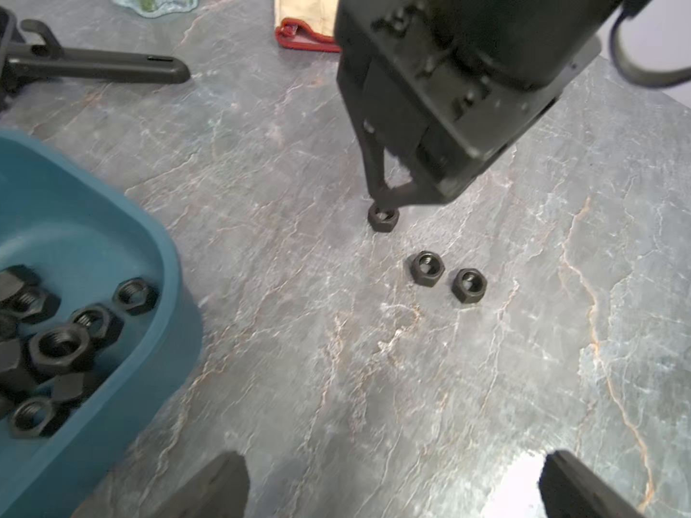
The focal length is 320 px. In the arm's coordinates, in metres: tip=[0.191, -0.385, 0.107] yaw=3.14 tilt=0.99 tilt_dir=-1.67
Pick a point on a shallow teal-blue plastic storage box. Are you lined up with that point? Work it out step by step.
Shallow teal-blue plastic storage box: pixel (15, 207)
Spot straight below the gripper: (364, 472)
Error right in the picture ≈ -0.208 m
Error up in the picture ≈ 0.127 m
Picture right, in the arm's axes = (cos(yaw), sin(yaw)) = (cos(3.14), sin(3.14)) = (-1.000, 0.002)
Picture up, in the arm's axes = (-sin(yaw), cos(yaw)) = (-0.002, -1.000)
Move = error right * picture right + error up * picture up = -0.208 * (-1.000, 0.002) + 0.127 * (-0.002, -1.000) = (0.208, -0.127) m
Goal = tip + move = (0.191, -0.385) + (0.208, -0.127) = (0.399, -0.512) m
Distance to move = sqrt(0.208^2 + (-0.127)^2) = 0.244 m
Lined up (within 0.02 m)? 0.244 >= 0.02, so no
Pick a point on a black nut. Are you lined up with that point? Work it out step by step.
Black nut: pixel (470, 283)
Spot straight below the gripper: (364, 472)
Error right in the picture ≈ 0.072 m
Error up in the picture ≈ 0.111 m
Picture right, in the arm's axes = (cos(yaw), sin(yaw)) = (cos(3.14), sin(3.14)) = (-1.000, 0.002)
Picture up, in the arm's axes = (-sin(yaw), cos(yaw)) = (-0.002, -1.000)
Move = error right * picture right + error up * picture up = 0.072 * (-1.000, 0.002) + 0.111 * (-0.002, -1.000) = (-0.072, -0.111) m
Goal = tip + move = (0.191, -0.385) + (-0.072, -0.111) = (0.119, -0.496) m
Distance to move = sqrt((-0.072)^2 + (-0.111)^2) = 0.132 m
Lined up (within 0.02 m)? 0.132 >= 0.02, so no
